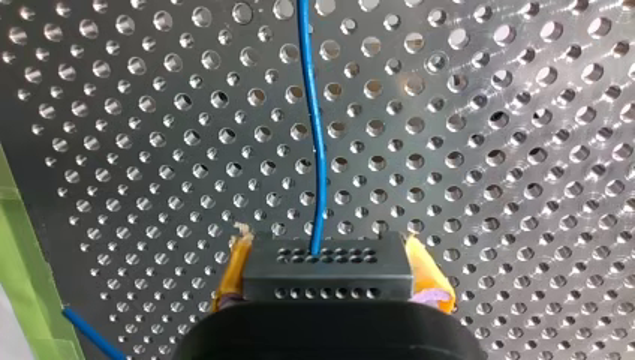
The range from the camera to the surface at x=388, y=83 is 0.221 m.
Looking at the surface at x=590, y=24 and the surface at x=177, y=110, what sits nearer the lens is the surface at x=590, y=24.
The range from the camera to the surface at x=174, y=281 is 0.299 m.
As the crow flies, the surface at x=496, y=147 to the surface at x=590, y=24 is 0.067 m.
